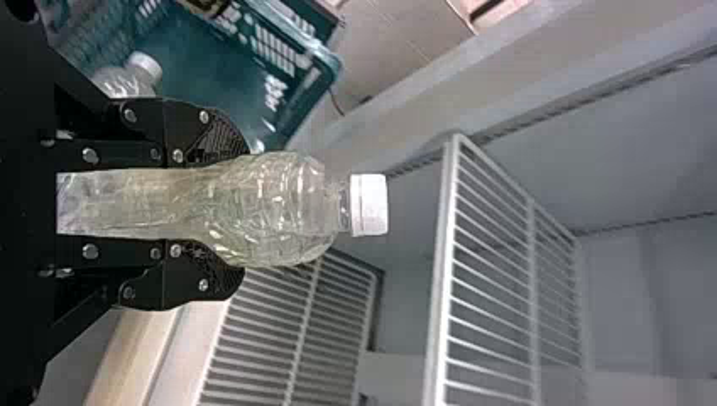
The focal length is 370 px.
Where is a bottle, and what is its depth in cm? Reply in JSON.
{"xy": [257, 205], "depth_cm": 13.8}
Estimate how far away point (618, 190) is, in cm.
44.7
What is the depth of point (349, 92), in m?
1.424
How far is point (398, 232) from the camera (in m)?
0.668
